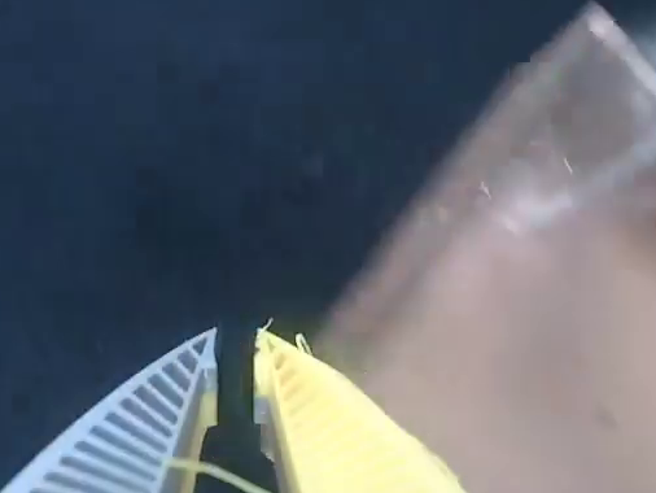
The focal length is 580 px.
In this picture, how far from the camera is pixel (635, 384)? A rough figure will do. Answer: 0.26m
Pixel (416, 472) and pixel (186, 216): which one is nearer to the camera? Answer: Pixel (416, 472)
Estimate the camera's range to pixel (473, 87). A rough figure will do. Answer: 0.28m
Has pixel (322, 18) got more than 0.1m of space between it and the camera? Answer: Yep
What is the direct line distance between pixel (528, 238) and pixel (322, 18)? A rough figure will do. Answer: 0.14m
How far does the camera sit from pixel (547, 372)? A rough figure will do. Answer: 0.25m
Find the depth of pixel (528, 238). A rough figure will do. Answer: 0.26m
